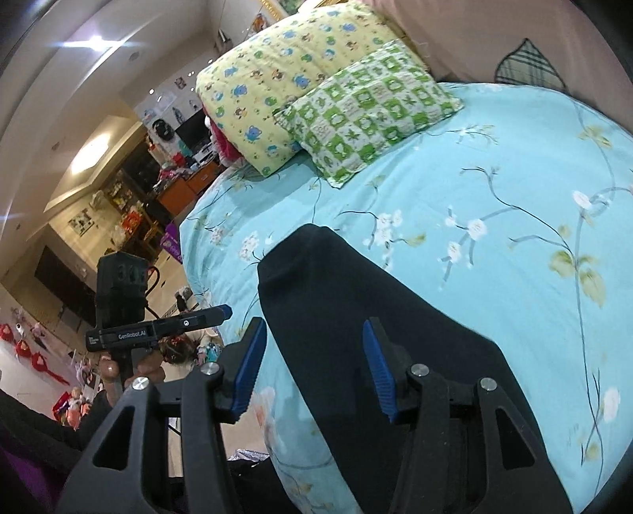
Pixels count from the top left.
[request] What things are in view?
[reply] A bed with a blue floral sheet, a yellow patterned pillow, a green and white pillow, a dark piece of clothing, a gripper, and a hand holding a second device.
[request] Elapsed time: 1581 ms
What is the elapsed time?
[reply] The elapsed time is 1581 ms.
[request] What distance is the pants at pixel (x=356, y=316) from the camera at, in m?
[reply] 0.250 m
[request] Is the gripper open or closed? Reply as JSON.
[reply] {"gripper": "open"}
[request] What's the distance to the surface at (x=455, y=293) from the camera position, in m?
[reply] 0.215 m
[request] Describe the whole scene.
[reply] A gripper reaches over a bed covered with a light blue floral sheet, where a dark piece of clothing is laid out near some patterned pillows. To the left, a hand holds another black device with blue tips. Behind it is a lit room with furniture and red decorations hanging on a wall.
